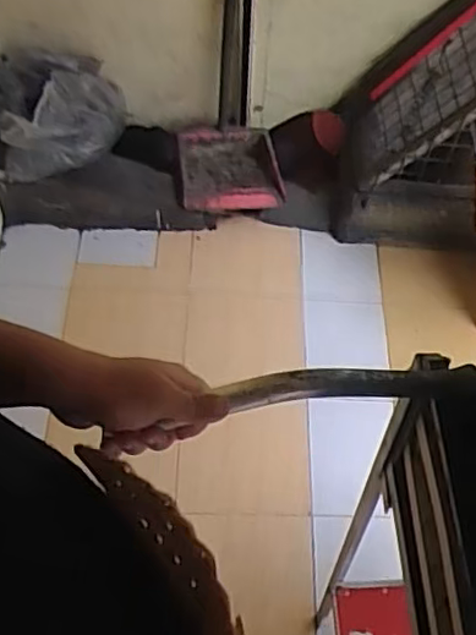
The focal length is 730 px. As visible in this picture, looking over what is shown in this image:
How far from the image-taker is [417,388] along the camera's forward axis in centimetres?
65.6

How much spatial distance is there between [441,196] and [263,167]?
48.0 cm

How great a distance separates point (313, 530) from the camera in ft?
5.054

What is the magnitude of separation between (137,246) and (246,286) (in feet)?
1.034

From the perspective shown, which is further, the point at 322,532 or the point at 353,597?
the point at 322,532

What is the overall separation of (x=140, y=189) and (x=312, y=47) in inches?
23.41

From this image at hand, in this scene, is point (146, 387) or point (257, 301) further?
point (257, 301)

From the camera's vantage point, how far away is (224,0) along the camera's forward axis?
1745 millimetres

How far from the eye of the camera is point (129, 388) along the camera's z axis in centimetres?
58.7

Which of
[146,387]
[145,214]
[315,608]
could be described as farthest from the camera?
[145,214]

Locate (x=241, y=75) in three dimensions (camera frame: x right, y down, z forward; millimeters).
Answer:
(12, -613, 1909)

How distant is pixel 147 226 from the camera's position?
1.914 meters

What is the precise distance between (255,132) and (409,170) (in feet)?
1.428

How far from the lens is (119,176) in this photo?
1.801 meters

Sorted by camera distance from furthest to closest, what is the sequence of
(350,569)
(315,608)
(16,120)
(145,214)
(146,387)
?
1. (145,214)
2. (16,120)
3. (315,608)
4. (350,569)
5. (146,387)

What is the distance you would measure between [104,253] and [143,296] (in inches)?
5.88

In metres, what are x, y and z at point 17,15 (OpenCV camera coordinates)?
(-0.499, -0.684, 1.751)

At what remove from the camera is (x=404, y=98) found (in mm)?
1896

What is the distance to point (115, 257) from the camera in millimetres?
1898

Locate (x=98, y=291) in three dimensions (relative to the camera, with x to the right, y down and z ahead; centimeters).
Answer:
(-35.6, -6.3, 190.0)

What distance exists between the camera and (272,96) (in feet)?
6.550

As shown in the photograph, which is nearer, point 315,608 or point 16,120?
point 315,608

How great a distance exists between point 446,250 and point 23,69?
113.6 centimetres
